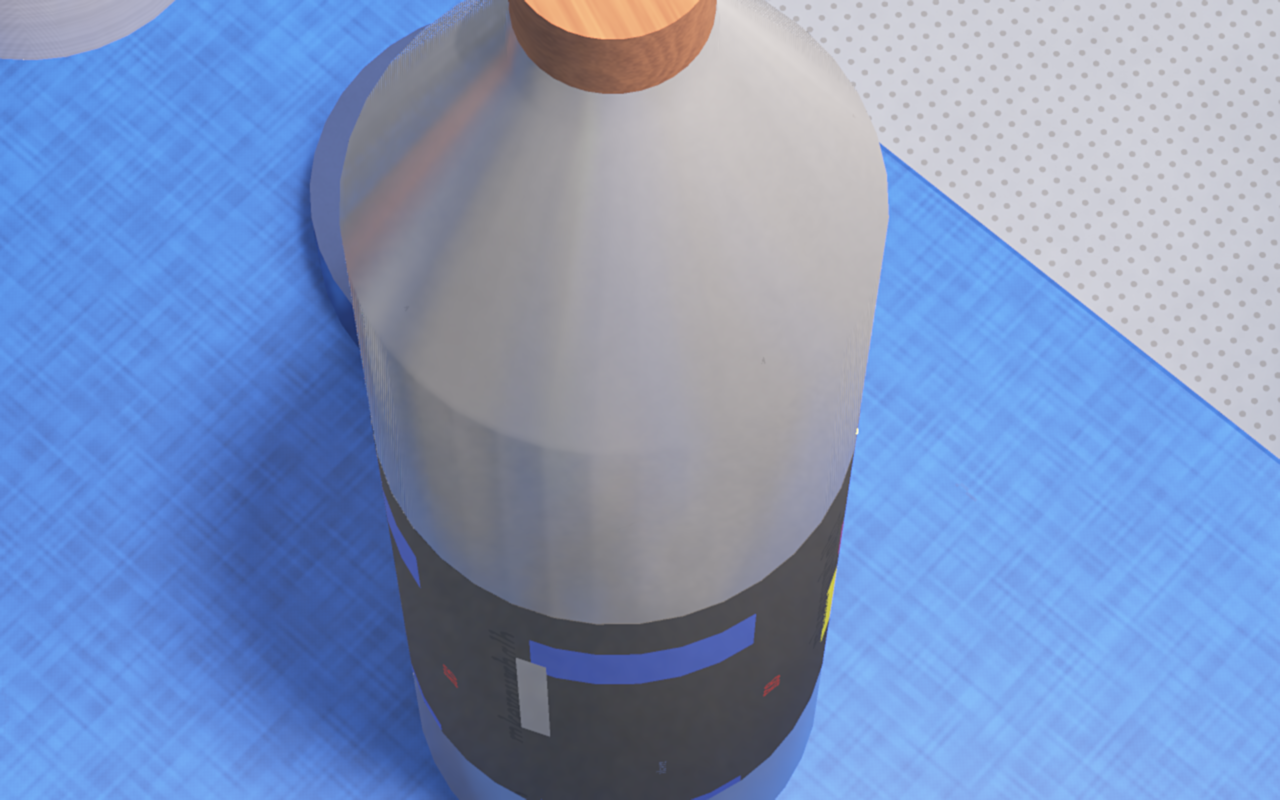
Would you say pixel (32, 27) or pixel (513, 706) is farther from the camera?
That would be pixel (32, 27).
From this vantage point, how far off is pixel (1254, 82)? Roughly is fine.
Roughly 1.76 metres.
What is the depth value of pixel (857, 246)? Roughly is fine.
It's 0.57 metres away.
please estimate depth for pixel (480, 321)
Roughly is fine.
Pixel (480, 321) sits about 0.55 metres away.
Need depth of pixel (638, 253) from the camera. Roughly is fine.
The camera is 0.54 metres from pixel (638, 253).
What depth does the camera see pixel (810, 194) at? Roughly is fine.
Around 0.55 metres.
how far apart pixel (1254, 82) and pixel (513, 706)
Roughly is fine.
1.15 metres
